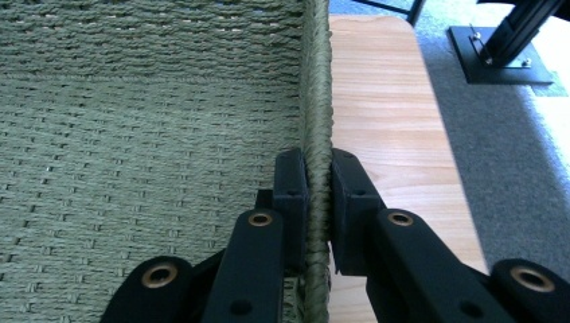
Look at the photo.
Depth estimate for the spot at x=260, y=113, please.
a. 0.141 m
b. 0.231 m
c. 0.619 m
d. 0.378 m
b
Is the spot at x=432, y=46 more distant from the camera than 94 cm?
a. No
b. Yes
b
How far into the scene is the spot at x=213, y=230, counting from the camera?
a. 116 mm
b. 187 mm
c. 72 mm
b
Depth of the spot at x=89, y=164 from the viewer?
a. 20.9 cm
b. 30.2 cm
a
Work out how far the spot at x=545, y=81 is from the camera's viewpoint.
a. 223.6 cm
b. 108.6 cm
b
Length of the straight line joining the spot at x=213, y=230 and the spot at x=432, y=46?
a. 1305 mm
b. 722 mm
a
